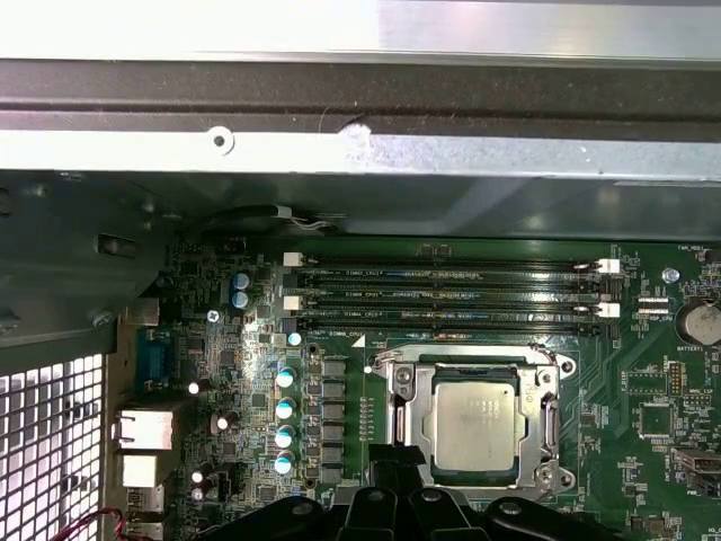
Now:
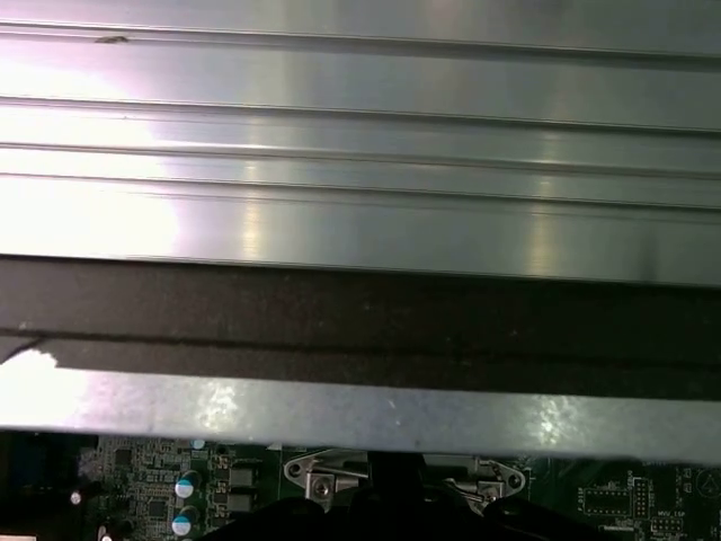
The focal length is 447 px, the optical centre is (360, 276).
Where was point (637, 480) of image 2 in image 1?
[671, 364]
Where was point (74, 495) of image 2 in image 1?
[192, 385]
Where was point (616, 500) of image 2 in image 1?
[654, 381]
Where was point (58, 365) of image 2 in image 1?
[372, 133]
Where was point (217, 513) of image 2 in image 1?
[311, 402]
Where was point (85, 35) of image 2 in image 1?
out of view
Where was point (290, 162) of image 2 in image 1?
hidden
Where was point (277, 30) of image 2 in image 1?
out of view
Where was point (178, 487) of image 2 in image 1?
[279, 378]
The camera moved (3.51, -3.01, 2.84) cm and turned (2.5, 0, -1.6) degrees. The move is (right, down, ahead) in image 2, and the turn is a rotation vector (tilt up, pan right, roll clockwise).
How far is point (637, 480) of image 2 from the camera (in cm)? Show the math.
In image 1: (671, 364)
Lens distortion: small
With the camera's turn undone = (671, 364) rotated by (-2.5, 0, 1.6) degrees = (671, 393)
Shift in y = 393 − 480 = -87 px
Pixels from centre = 393 − 276 = 117 px
Depth = (focal length × move down − pixels from centre × move ahead) ÷ shift = (447 × (-3.01) − 117 × 2.84) ÷ (-87) = (-1345.47 − 332.28) ÷ (-87) = -1677.75 ÷ (-87) = 19.3 cm
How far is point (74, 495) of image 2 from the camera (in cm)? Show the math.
In image 1: (192, 385)
Lens distortion: small
With the camera's turn undone = (192, 385) rotated by (-2.5, 0, 1.6) degrees = (187, 401)
Shift in x = 187 − 74 = 113 px
Pixels from centre = 187 − 360 = -173 px
Depth = (focal length × move right − pixels from centre × move ahead) ÷ shift = (447 × 3.51 − (-173) × 2.84) ÷ 113 = (1568.97 − (-491.32)) ÷ 113 = 2060.29 ÷ 113 = 18.2 cm
